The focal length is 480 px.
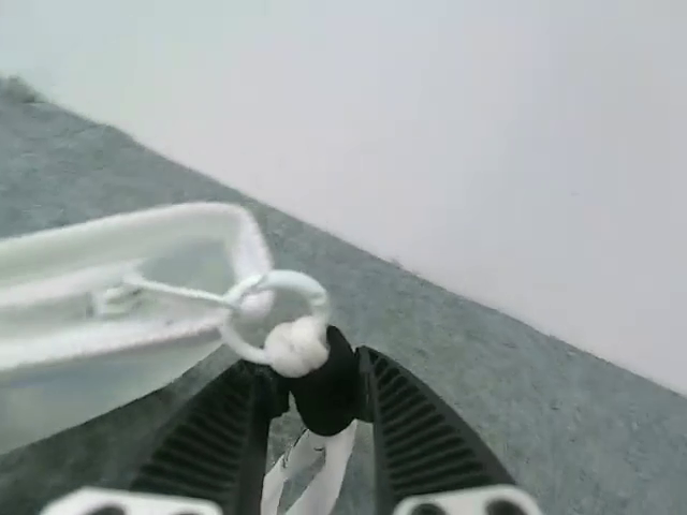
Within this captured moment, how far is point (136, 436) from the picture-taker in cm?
25.5

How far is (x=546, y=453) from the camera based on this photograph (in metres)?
0.337

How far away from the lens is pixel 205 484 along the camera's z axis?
0.082m

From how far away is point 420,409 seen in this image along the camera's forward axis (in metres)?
0.100

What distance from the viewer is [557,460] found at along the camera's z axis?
33.5 cm

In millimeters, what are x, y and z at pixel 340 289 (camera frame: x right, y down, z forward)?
(-11, 25, 391)

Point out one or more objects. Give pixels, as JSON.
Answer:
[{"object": "pull ring", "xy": [274, 312]}, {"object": "pouch", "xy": [118, 291]}]

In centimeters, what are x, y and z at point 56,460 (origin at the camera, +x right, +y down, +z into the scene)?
(-14.5, 9.9, 23.5)

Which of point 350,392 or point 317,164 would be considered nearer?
point 350,392

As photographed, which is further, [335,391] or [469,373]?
[469,373]

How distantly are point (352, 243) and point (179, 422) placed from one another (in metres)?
0.347

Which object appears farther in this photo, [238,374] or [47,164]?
[47,164]

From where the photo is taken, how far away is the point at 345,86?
0.371 metres

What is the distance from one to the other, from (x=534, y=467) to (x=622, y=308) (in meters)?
0.165

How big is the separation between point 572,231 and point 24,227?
405 mm

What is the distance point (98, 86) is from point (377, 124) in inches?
9.79

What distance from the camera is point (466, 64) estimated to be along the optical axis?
0.345m

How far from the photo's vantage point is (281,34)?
365 millimetres
